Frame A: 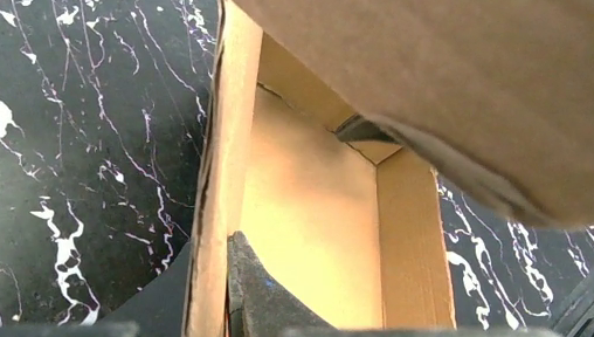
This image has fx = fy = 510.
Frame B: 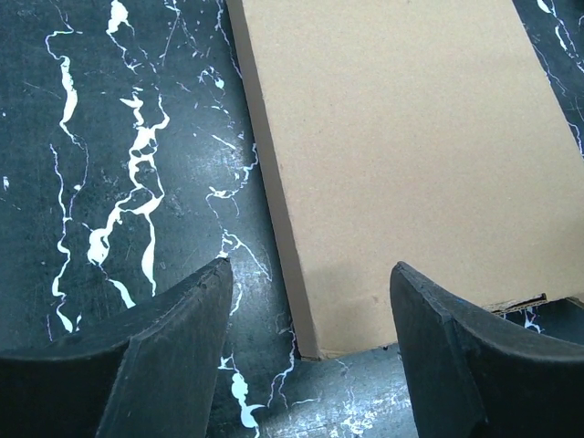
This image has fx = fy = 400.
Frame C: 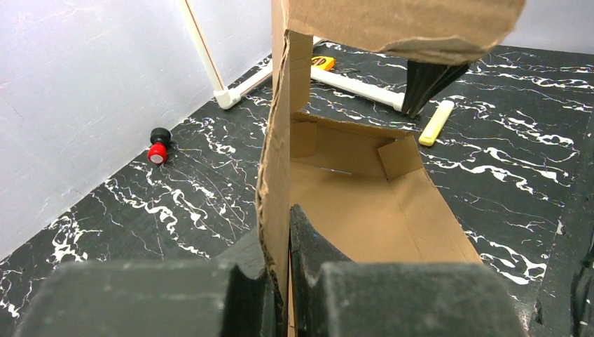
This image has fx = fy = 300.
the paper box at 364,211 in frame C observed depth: 42.3 cm
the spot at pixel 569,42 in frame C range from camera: 60.9 cm
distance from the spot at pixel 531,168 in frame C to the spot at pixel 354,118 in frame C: 29.1 cm
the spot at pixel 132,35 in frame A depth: 39.0 cm
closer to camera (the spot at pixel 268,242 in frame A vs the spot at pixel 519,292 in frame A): the spot at pixel 268,242 in frame A
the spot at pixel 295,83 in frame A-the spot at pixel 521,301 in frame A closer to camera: the spot at pixel 295,83 in frame A
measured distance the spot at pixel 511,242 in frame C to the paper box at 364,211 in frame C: 18.0 cm
